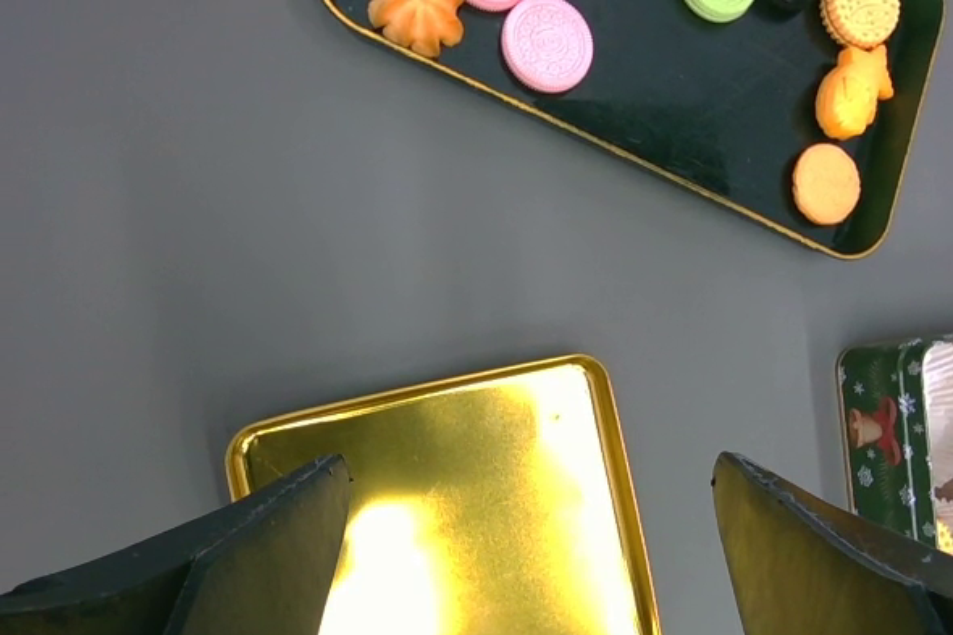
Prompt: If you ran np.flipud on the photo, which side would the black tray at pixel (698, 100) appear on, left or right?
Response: right

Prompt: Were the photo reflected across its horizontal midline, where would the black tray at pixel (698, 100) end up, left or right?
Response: right

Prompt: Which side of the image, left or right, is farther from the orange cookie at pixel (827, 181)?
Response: left

